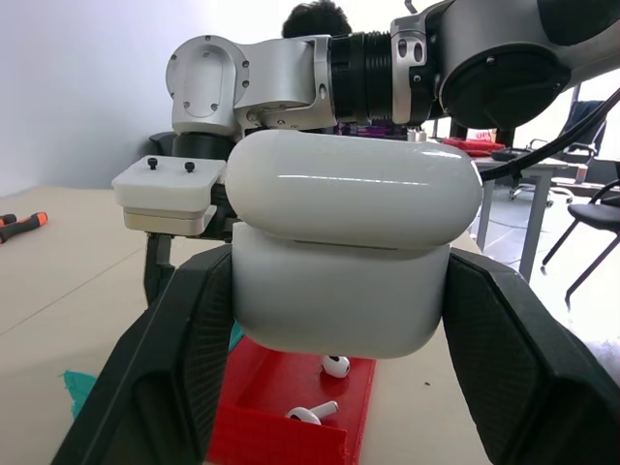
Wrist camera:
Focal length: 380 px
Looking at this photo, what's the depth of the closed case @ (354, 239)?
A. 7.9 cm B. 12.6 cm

A

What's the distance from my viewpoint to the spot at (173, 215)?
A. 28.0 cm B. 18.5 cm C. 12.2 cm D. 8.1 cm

B

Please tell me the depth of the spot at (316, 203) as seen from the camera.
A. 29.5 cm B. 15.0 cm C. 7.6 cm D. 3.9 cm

C

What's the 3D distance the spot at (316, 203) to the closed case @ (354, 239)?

1.1 cm

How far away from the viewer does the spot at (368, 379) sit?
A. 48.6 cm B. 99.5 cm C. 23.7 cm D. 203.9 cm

C

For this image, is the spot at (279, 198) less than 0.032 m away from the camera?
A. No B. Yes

A

